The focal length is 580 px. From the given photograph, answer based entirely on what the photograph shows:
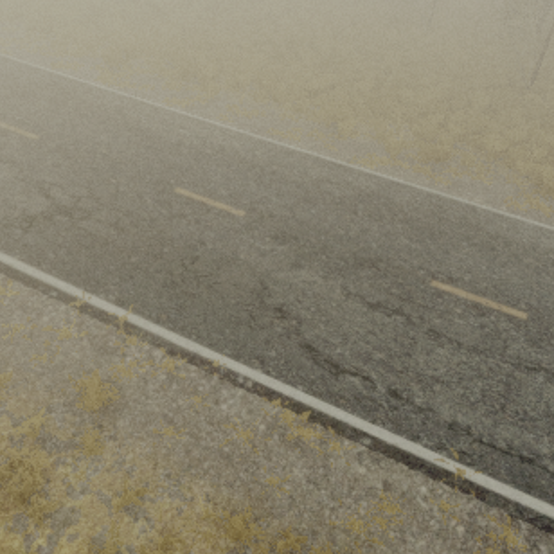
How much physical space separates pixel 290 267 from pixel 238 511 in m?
4.73

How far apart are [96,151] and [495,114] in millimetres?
13007

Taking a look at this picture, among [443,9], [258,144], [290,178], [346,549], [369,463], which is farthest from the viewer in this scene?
[443,9]

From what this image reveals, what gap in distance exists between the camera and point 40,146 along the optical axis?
1353cm

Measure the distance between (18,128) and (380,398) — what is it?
36.1 feet

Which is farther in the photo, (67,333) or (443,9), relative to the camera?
(443,9)

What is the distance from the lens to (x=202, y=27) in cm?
2159

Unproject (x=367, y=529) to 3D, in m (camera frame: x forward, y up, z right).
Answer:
(8.05, -3.22, 1.16)

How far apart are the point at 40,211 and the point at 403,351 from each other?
7740 millimetres

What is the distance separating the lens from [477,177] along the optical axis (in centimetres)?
1522

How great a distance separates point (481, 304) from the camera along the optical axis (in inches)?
439

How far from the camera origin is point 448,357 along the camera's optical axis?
1011 cm

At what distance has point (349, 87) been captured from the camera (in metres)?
18.6

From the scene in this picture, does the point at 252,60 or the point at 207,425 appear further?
the point at 252,60

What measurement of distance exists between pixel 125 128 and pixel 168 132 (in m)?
1.14

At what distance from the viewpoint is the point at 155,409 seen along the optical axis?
894 centimetres

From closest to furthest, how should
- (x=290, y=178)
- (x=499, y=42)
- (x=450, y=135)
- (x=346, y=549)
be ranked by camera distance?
1. (x=346, y=549)
2. (x=290, y=178)
3. (x=450, y=135)
4. (x=499, y=42)

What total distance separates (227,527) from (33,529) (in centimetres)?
244

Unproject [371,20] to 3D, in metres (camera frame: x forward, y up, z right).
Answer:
(24.10, 11.24, 4.09)

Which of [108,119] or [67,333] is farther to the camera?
[108,119]

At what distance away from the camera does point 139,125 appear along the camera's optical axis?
1498 cm

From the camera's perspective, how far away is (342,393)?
9381mm

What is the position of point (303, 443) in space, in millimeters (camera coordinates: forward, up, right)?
(8832, -2366, 355)
